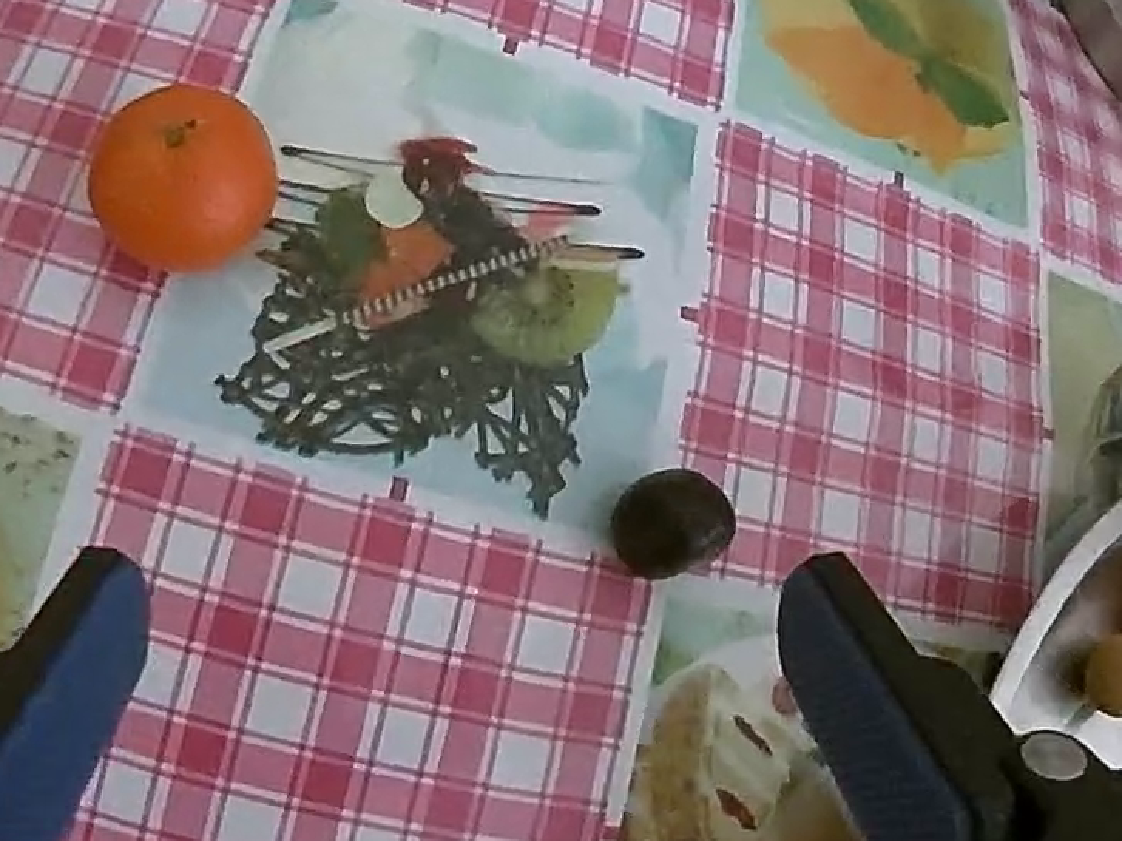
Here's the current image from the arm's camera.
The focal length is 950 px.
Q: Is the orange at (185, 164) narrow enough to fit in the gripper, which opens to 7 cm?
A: yep
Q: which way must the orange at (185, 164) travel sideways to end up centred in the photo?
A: right
